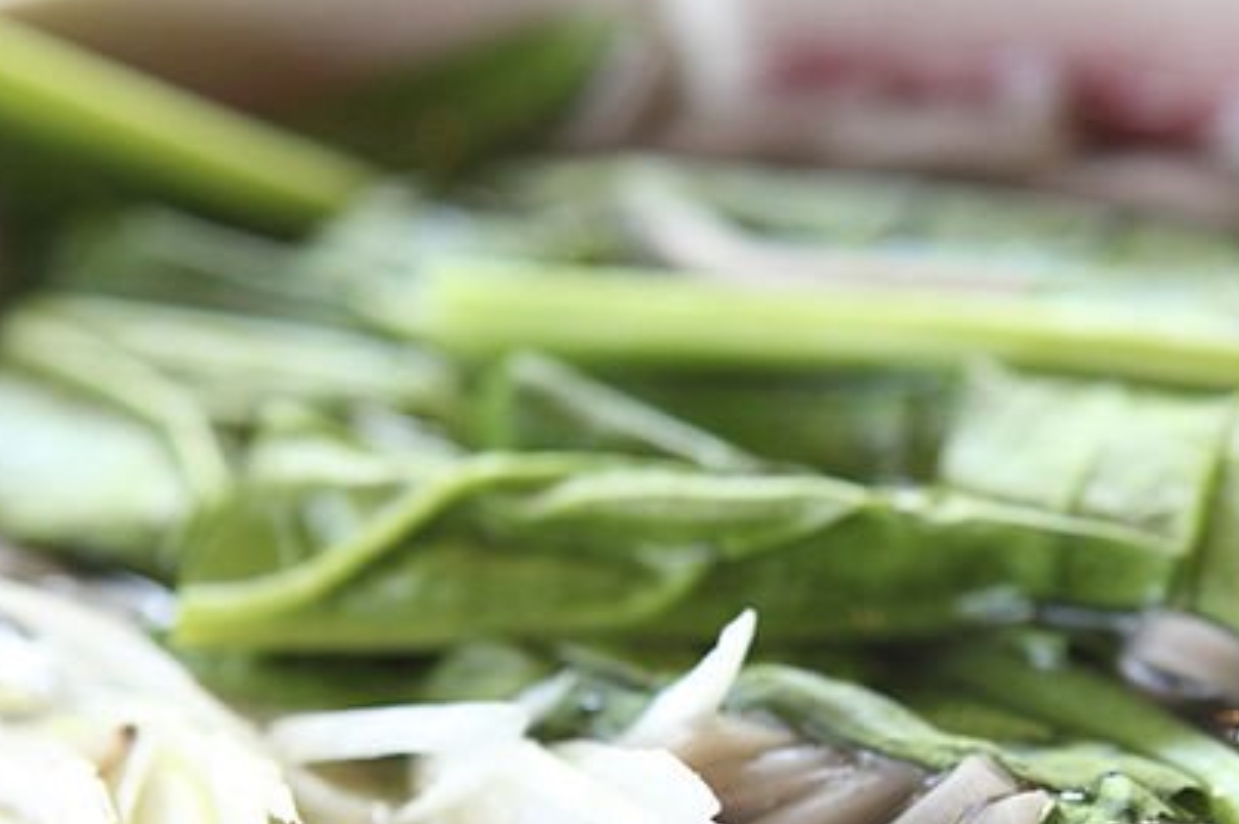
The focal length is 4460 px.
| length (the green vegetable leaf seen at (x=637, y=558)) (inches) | 2 |
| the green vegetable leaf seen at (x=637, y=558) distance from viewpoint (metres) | 0.25 |
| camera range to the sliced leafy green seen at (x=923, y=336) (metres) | 0.26 |
